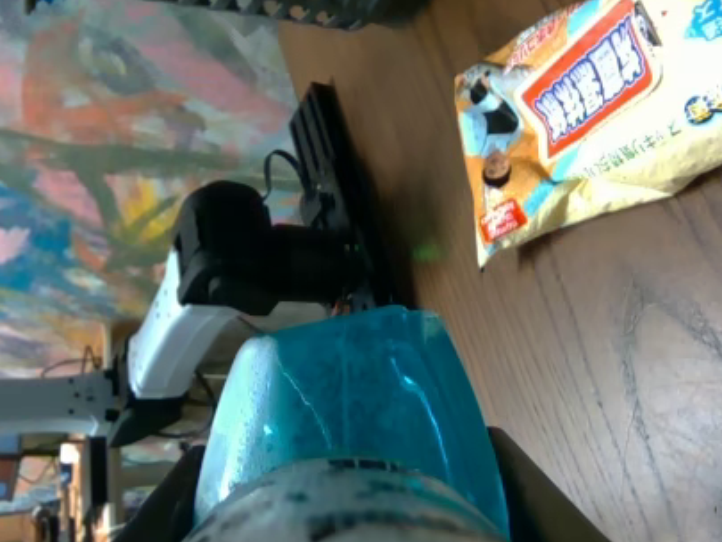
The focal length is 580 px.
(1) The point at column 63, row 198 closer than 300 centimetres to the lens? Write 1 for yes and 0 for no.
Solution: 1
